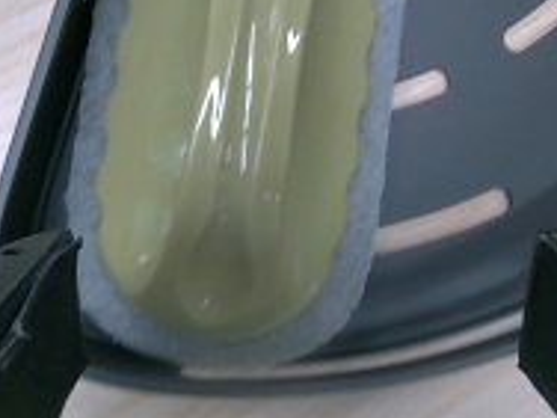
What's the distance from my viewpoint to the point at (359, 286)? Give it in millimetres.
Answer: about 168 millimetres
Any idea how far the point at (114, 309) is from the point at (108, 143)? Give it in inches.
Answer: about 1.6 inches
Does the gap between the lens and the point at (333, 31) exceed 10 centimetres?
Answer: yes
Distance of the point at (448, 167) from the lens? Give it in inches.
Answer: about 7.7 inches
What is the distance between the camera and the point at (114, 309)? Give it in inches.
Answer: about 6.2 inches
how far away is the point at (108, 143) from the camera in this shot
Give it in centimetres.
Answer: about 15.7 centimetres
